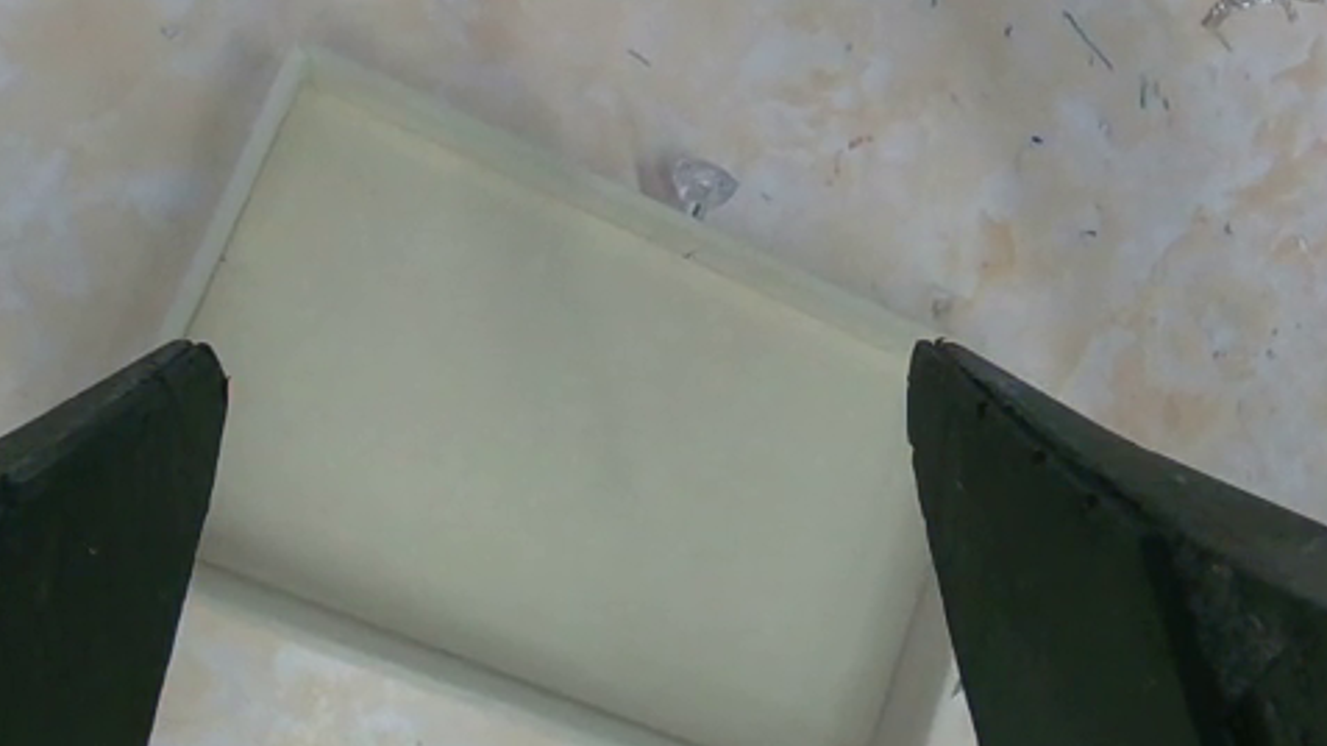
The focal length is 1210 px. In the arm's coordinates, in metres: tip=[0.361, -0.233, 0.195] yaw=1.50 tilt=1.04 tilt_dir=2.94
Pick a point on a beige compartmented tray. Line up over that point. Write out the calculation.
Beige compartmented tray: pixel (568, 491)
Spot straight below the gripper: (413, 394)
Error right in the picture: about 0.042 m
Error up in the picture: about -0.026 m
Picture right, in the arm's axes = (cos(yaw), sin(yaw)) = (cos(1.50), sin(1.50)) = (0.071, 0.997)
Picture up, in the arm's axes = (-sin(yaw), cos(yaw)) = (-0.997, 0.071)
Move = error right * picture right + error up * picture up = 0.042 * (0.071, 0.997) + (-0.026) * (-0.997, 0.071) = (0.029, 0.040) m
Target = tip + move = (0.361, -0.233) + (0.029, 0.040) = (0.390, -0.193) m
Length of the move = sqrt(0.029^2 + 0.040^2) = 0.049 m
Lined up before the move (within 0.02 m)? 0.049 >= 0.02, so no
